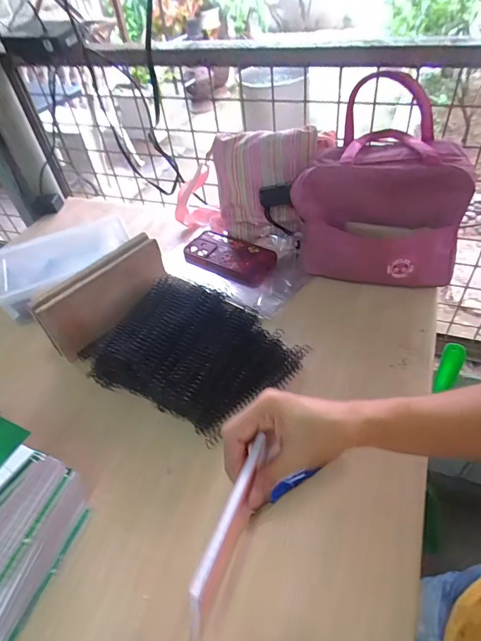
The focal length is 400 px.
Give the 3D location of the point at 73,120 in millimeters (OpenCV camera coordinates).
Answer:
(-361, -432, 866)

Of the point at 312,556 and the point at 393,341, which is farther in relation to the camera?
the point at 393,341

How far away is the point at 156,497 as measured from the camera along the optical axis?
1.439 ft

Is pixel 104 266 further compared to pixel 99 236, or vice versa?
pixel 99 236

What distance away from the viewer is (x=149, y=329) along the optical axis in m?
0.55

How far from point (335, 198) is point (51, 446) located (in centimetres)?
51.7

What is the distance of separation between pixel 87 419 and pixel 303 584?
1.021 ft

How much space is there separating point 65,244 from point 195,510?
0.52 metres

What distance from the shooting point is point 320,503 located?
0.43 metres

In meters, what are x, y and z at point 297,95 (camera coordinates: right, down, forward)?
(0.097, -0.385, 0.679)

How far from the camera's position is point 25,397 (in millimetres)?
542

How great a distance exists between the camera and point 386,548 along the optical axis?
1.337 ft

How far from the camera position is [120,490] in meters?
0.44

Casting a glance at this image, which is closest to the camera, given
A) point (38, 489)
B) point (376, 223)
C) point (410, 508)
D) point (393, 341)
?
point (38, 489)

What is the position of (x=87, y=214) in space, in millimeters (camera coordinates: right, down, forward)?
(-355, -246, 923)

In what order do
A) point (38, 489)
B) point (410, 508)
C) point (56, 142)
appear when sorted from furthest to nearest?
point (56, 142)
point (410, 508)
point (38, 489)

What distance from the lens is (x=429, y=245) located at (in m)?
0.57

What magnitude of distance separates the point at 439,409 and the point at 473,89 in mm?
569

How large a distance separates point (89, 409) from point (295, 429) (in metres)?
0.31

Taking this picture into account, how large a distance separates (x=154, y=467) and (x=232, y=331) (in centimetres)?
19.9

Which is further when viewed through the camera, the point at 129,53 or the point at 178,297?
the point at 129,53

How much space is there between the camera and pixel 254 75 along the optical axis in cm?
66.8

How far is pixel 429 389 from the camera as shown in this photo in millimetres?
524
